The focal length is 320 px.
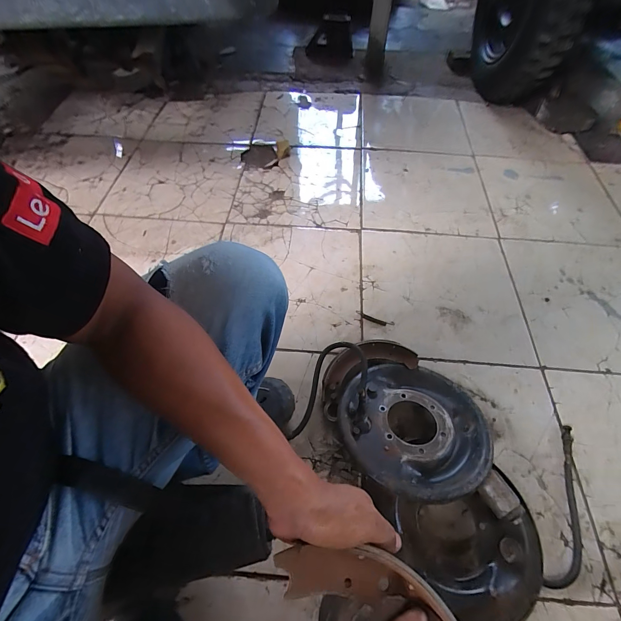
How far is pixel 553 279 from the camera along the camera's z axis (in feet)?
2.725

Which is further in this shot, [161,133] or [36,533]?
[161,133]

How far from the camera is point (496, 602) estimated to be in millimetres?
465

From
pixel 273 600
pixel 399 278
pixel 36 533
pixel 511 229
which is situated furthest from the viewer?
pixel 511 229

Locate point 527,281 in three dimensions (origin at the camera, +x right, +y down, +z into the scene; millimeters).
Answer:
(563, -75, 828)

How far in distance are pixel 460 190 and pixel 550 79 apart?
1.790 ft

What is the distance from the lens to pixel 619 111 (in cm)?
115.4

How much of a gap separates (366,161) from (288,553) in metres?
1.119

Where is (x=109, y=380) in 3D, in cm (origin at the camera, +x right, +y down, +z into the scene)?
(-20.4, 7.1, 32.4)

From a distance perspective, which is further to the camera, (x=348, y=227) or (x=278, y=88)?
(x=278, y=88)

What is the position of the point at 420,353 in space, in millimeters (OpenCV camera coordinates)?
(258, 102, 748)

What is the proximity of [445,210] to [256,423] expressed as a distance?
36.72 inches

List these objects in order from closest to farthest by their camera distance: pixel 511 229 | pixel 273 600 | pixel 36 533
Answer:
1. pixel 36 533
2. pixel 273 600
3. pixel 511 229

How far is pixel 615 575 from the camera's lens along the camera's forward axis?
1.735 feet

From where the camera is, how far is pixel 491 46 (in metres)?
1.191

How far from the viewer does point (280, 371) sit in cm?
71.3

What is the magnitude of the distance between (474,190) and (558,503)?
33.07 inches

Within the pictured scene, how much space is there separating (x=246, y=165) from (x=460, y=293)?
0.797 m

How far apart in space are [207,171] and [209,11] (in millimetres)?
620

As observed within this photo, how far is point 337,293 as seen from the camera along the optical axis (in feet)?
2.739

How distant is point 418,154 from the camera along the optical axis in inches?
43.64

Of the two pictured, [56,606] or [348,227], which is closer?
[56,606]

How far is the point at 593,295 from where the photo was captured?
80.9cm
